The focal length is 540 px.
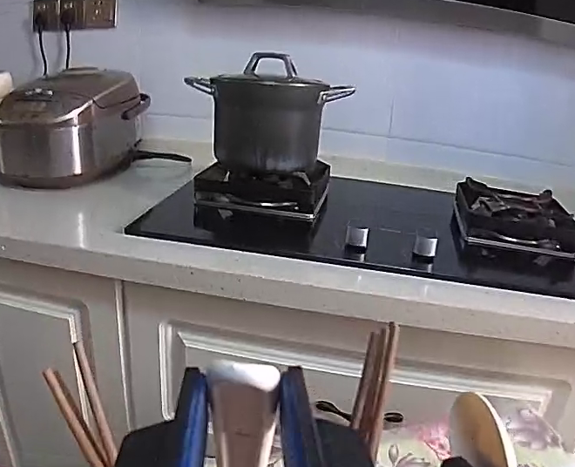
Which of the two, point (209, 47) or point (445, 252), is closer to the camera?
point (445, 252)

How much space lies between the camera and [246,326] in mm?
744

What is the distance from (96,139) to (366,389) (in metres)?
0.860

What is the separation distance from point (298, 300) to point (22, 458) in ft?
2.501

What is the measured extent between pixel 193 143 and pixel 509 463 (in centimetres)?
118.1

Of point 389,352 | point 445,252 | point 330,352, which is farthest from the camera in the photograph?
point 445,252

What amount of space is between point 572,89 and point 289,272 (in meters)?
0.828

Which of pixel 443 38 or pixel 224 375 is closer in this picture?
pixel 224 375

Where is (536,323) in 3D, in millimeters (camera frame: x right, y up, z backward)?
(323, -113, -637)

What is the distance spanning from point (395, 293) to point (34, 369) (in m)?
0.645

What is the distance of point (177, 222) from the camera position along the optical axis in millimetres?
835

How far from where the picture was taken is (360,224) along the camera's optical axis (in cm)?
78.2

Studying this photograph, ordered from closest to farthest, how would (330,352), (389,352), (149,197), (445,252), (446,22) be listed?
(389,352) < (330,352) < (445,252) < (149,197) < (446,22)

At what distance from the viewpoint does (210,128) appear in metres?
1.260

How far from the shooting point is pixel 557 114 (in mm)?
1093

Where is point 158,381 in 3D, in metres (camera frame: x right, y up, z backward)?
(-0.204, -0.234, -0.814)

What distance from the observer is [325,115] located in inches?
47.09

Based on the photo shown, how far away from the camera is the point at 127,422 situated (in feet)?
2.835

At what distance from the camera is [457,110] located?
113.7cm

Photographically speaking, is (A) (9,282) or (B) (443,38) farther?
(B) (443,38)

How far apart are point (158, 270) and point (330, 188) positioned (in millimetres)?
462

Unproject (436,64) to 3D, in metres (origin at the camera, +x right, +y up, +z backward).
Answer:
(0.331, 0.369, -1.111)

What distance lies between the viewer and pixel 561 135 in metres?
1.105
